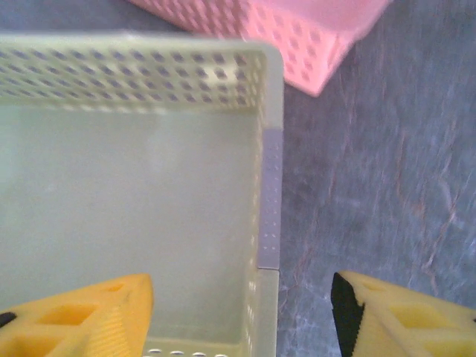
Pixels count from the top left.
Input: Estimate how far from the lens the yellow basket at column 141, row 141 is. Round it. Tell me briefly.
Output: I'd estimate 27cm.
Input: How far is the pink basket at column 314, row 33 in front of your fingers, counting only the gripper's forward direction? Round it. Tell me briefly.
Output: 16cm along the approach axis.
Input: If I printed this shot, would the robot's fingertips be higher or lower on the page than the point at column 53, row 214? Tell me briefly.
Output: The robot's fingertips are lower in the shot.
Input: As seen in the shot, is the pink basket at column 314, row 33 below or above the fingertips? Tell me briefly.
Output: In the shot, the pink basket at column 314, row 33 is above the fingertips.
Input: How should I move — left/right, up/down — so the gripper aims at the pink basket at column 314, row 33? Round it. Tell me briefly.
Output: I'd say 5cm right and 8cm up.
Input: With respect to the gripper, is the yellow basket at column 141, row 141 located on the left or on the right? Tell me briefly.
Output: The yellow basket at column 141, row 141? left.
